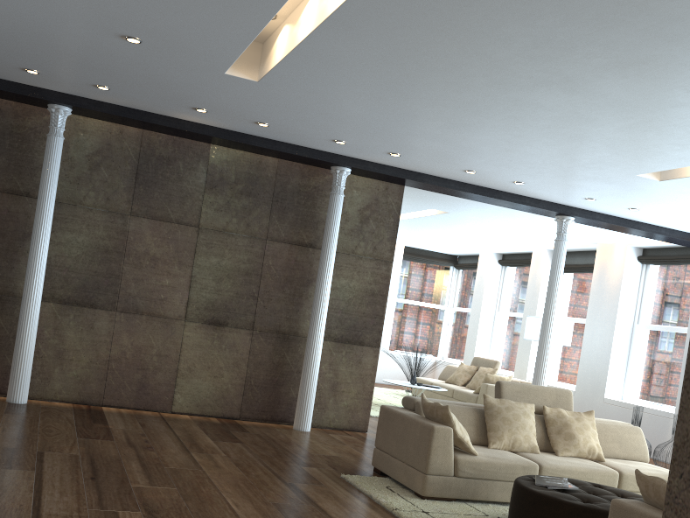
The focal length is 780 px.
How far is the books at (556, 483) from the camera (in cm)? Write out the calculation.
Edges: (534, 482), (576, 486)
Real span: about 29.2 cm
Span in pixels = sqrt((576 - 534)^2 + (486 - 482)^2) = 42 px
Distance = focal length * real span / span in pixels = 780 * 29.2 / 42 = 542.3 cm
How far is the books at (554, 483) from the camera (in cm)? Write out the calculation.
Edges: (534, 481), (569, 484)
Real span: about 24.3 cm
Span in pixels = sqrt((569 - 534)^2 + (484 - 481)^2) = 35 px
Distance = focal length * real span / span in pixels = 780 * 24.3 / 35 = 541.5 cm
